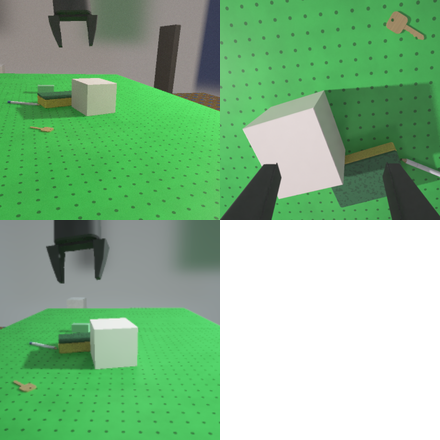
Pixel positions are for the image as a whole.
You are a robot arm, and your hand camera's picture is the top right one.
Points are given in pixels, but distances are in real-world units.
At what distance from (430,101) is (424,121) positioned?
32mm

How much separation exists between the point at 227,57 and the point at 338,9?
172mm

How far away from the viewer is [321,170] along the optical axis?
9.01 inches

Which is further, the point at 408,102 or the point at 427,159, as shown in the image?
the point at 427,159

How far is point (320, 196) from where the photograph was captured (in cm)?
34.8

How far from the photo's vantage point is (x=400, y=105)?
0.278 m

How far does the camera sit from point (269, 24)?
0.262m

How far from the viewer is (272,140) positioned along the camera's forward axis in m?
0.223

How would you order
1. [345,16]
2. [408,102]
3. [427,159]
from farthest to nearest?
[427,159]
[408,102]
[345,16]

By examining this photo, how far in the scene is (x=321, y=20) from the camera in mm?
253

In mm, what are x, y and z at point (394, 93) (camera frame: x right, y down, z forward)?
(93, -25, 273)

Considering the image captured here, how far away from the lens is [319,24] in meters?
0.255

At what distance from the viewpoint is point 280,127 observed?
216 mm

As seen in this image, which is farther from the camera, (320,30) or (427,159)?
(427,159)

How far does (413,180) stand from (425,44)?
0.218 meters

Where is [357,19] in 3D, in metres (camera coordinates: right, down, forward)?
(0.036, -0.118, 0.248)

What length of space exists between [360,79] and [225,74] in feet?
0.657
